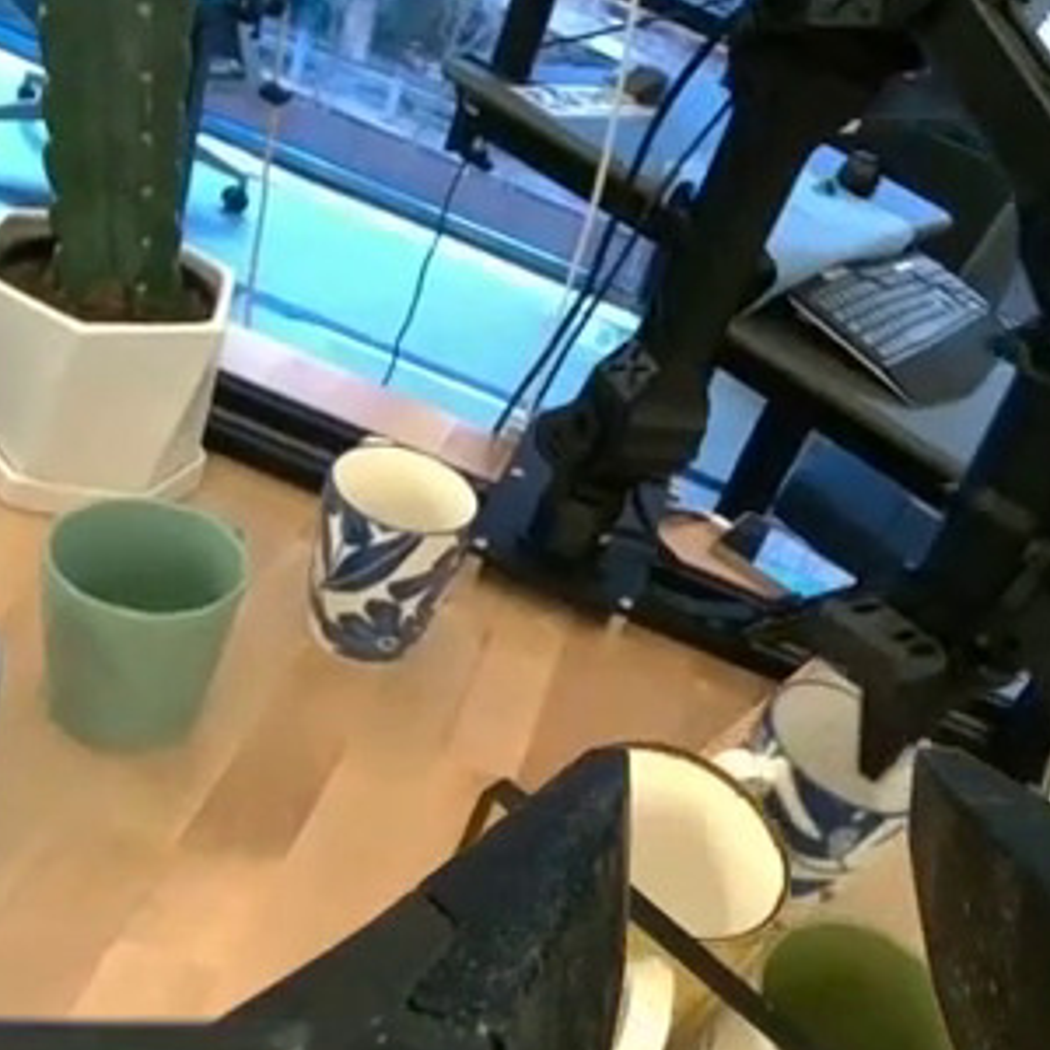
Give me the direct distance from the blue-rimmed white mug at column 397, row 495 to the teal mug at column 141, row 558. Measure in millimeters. 139 mm
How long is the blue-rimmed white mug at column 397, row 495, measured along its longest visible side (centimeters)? 12.4 cm
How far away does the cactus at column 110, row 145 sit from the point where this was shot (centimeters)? 56.9 cm
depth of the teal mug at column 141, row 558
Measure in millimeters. 558 mm
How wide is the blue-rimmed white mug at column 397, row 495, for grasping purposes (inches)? 3.0 in
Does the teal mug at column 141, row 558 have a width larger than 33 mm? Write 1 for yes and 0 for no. 1
